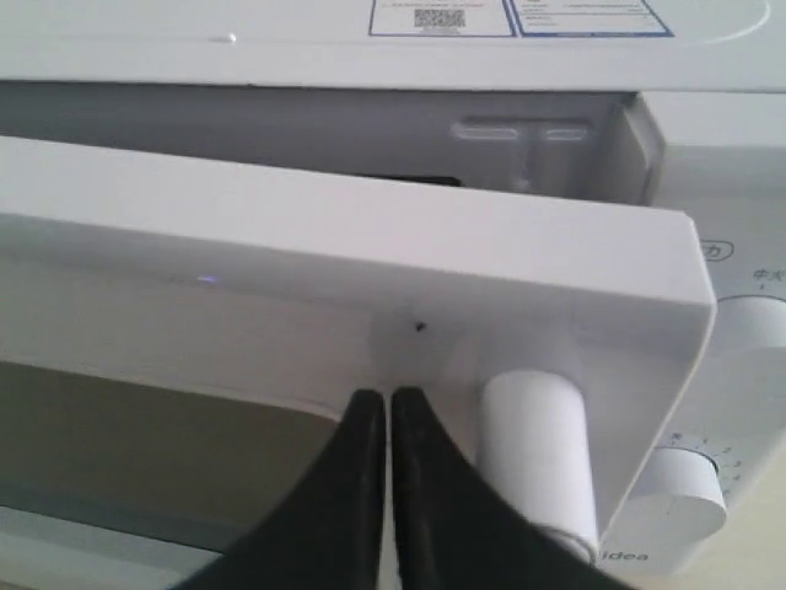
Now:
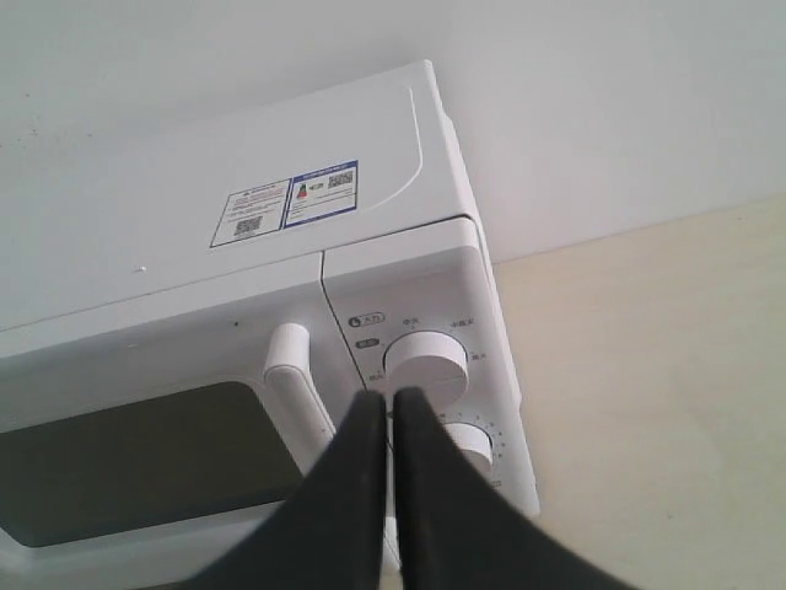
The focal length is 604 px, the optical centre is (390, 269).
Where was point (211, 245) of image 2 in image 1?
[371, 32]
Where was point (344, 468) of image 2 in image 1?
on the gripper
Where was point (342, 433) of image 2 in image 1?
on the gripper
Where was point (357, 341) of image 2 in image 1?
hidden
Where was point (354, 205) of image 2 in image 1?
[665, 31]
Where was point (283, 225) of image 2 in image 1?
[518, 32]
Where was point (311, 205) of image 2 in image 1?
[563, 14]
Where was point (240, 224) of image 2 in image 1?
[420, 13]
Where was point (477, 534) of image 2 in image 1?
on the gripper
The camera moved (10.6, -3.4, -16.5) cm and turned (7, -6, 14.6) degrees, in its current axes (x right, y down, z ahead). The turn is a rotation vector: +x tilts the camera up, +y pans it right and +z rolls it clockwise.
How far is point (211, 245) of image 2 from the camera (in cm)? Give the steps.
Same point in image 1: (371, 32)
Lens distortion: small
Without the rotation = (371, 32) rotated by (-7, 6, -14.6) degrees = (386, 117)
Parallax in x = 386 − 211 = 175 px
Pixels from centre = 386 − 390 = -4 px
Depth = (focal length × move right − pixels from centre × move ahead) / parallax = (604 × 10.6 − (-4) × (-16.5)) / 175 = (6402.4 − 66) / 175 = 6336.4 / 175 = 36.2 cm
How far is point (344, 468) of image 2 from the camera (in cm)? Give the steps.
Same point in image 1: it moves with the camera, so can't triangulate
Depth by eye ≈ 8.6 cm
